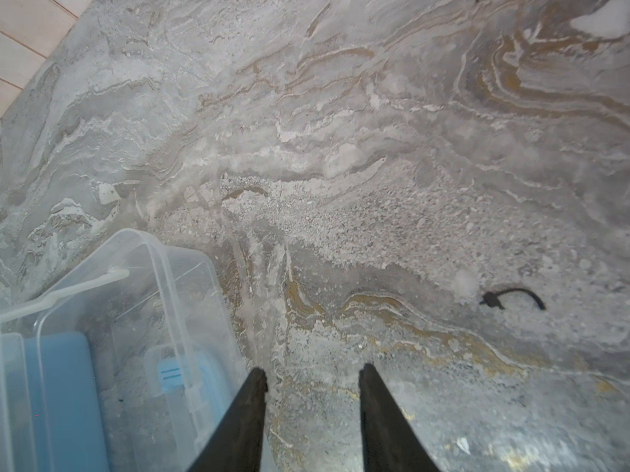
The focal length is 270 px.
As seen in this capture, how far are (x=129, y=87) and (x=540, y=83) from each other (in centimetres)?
31.9

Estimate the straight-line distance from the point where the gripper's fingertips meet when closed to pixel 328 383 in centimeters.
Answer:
6.9

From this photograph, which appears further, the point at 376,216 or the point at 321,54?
the point at 321,54

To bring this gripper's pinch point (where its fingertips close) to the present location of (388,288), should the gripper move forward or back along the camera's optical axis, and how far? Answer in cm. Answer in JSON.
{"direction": "forward", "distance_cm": 5.1}

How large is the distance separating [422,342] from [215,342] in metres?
0.136

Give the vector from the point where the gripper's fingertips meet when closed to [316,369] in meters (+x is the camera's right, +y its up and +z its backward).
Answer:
(0.005, -0.025, -0.063)

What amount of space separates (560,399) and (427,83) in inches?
6.01

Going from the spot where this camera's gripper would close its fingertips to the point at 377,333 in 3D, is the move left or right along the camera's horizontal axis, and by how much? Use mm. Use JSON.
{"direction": "right", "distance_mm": 38}

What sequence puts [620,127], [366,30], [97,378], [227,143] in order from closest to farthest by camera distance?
[620,127] < [366,30] < [227,143] < [97,378]

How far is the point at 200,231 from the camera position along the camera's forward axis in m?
0.200

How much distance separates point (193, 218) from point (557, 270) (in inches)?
8.67

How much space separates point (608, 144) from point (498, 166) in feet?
0.129

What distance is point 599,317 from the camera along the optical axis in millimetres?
114

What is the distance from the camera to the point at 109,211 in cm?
24.6

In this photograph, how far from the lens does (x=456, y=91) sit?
0.461 feet

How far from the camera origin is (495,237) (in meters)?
0.130

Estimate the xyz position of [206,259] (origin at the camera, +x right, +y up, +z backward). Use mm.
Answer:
(-82, -17, -196)

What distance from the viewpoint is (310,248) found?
0.542 feet

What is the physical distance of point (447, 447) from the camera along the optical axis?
13.1 centimetres

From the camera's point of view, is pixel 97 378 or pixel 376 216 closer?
pixel 376 216

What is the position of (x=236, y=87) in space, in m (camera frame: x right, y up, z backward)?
(-0.060, 0.106, -0.197)

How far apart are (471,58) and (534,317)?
0.123 metres

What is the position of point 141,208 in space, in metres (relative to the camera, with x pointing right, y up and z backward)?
(-0.154, 0.023, -0.229)

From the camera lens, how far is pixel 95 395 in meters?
0.227

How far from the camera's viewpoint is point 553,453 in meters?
0.117

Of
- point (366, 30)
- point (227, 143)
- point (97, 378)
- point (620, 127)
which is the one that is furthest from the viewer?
point (97, 378)

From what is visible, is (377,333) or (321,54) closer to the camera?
(377,333)
